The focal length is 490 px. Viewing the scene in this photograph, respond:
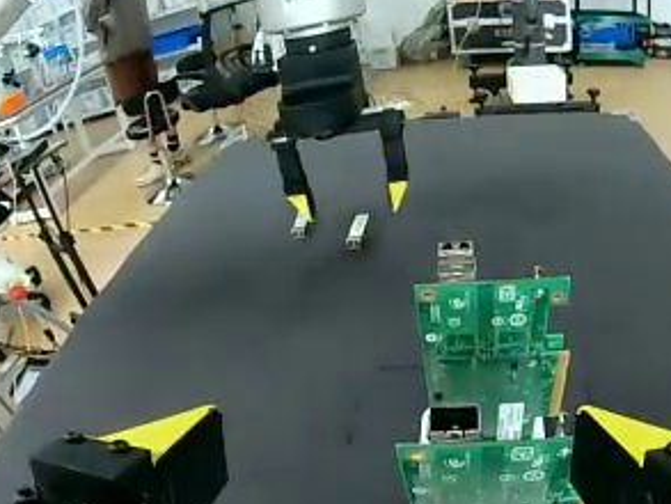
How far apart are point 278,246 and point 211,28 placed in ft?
7.199

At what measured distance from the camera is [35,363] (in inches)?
43.30

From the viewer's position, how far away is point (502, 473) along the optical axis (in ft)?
0.444

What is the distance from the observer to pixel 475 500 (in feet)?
0.490

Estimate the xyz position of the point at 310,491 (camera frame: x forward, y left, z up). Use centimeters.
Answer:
(28.0, 2.1, -15.1)

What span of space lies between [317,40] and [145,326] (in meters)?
0.314

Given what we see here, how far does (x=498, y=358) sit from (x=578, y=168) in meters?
0.413

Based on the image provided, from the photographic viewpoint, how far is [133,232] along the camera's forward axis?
242.6 centimetres

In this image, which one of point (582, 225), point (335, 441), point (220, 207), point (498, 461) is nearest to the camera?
point (498, 461)

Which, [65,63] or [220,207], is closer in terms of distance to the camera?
[220,207]

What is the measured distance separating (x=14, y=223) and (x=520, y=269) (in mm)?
3654

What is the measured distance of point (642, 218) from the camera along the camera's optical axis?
0.423 m

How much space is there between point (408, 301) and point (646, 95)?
9.955ft

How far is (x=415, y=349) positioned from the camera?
0.360 m

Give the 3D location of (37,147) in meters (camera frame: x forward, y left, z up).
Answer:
(1.276, 0.940, 0.310)

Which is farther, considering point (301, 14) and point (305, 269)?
point (305, 269)

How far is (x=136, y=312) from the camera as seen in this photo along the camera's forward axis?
478 mm

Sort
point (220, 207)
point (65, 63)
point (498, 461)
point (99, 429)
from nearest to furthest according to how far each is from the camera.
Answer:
point (498, 461), point (99, 429), point (220, 207), point (65, 63)

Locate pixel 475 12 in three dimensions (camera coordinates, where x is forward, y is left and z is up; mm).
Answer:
(2869, -887, 1618)

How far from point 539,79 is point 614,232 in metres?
1.905

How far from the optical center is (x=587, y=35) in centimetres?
305.9

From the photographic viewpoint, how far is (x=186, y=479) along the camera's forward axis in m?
0.087

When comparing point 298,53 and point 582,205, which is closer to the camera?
point 298,53
